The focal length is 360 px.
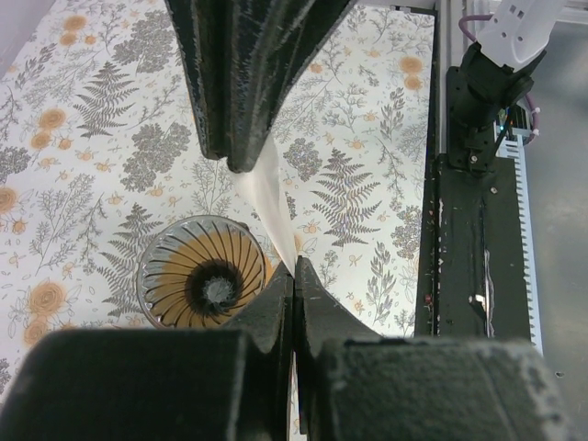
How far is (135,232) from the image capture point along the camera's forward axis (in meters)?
0.492

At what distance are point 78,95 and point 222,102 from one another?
0.616 meters

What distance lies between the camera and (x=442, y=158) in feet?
1.772

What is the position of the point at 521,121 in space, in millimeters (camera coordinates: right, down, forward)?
(350, -158, 563)

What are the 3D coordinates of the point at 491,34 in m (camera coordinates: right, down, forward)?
(0.225, -0.219, 0.418)

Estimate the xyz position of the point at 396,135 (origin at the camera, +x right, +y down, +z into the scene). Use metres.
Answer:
(0.151, -0.134, 0.559)

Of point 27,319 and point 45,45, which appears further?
point 45,45

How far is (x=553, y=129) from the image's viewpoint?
562 millimetres

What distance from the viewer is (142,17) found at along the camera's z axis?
25.82 inches

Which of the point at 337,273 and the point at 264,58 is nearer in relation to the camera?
the point at 264,58

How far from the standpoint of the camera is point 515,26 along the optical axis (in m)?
0.387

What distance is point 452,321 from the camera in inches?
17.62

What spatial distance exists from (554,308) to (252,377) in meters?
0.535

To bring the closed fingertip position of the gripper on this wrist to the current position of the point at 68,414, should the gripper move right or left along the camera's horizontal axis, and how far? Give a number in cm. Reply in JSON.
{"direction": "left", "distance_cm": 1.7}

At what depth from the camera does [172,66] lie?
2.002ft

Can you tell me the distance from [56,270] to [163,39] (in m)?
0.429

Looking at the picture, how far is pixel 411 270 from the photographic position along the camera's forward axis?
18.69 inches

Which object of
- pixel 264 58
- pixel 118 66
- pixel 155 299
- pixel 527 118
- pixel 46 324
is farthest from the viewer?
pixel 118 66

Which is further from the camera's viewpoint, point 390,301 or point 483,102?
point 483,102

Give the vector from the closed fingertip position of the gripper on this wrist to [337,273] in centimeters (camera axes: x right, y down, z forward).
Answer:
(5.2, 4.8, 32.5)

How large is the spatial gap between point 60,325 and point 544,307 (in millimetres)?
612

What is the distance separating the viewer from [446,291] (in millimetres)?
462

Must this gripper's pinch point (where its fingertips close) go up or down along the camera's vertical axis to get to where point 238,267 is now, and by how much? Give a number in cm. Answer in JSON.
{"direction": "down", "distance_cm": 2.7}

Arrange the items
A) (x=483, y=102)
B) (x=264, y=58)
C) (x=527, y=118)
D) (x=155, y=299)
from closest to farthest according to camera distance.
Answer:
(x=264, y=58)
(x=155, y=299)
(x=483, y=102)
(x=527, y=118)

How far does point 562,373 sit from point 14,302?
0.682 m

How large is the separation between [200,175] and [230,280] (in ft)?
0.714

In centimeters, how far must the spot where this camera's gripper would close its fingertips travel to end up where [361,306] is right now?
33.0
